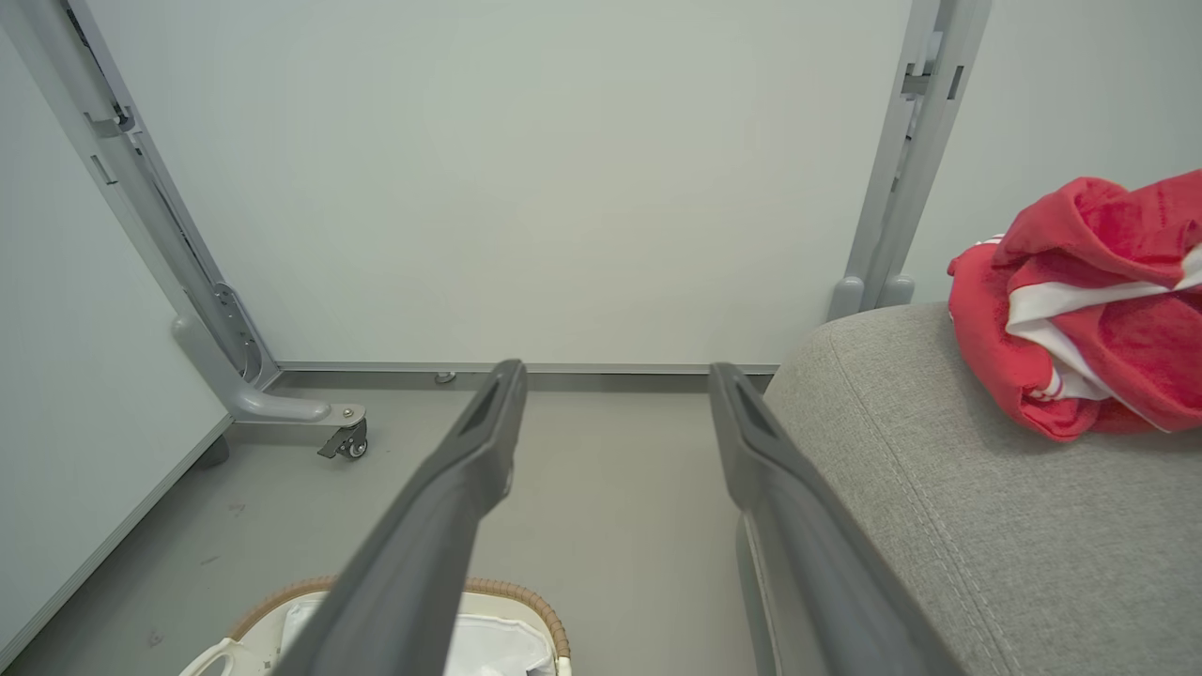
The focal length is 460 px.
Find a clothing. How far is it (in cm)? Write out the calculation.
Location: (1080, 311)
Edge pixels: (1071, 182), (1089, 431)
Size in pixels = √((1089 - 1071)² + (431 - 182)²) = 250 px
True size ≈ 13.0 cm
Depth = focal length × true size / size in pixels = 460 × 13.0 / 250 = 23.9 cm
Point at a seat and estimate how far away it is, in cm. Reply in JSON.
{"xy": [940, 507], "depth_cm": 23.8}
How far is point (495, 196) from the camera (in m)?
0.61
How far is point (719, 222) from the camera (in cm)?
61.2
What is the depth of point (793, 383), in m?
0.39
